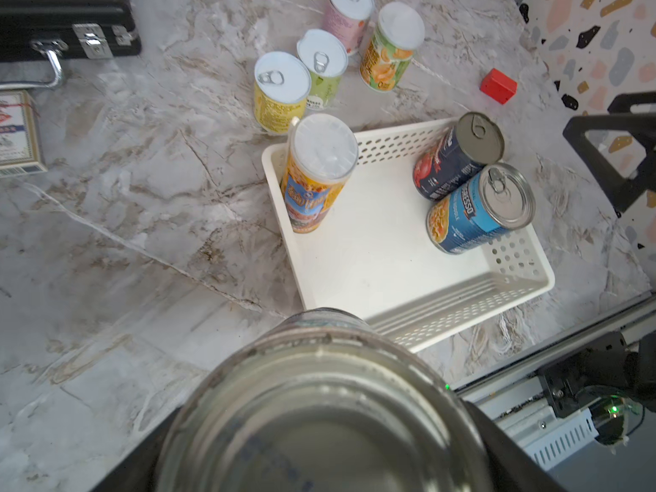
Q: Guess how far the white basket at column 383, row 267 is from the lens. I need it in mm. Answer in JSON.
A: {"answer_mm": 412}
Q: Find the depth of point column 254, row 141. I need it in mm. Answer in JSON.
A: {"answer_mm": 412}
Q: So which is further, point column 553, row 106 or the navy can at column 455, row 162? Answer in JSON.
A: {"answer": "point column 553, row 106"}
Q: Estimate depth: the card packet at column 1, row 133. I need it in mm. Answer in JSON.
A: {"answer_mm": 308}
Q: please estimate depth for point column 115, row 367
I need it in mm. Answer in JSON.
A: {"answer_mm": 294}
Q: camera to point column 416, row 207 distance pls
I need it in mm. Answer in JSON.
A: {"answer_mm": 456}
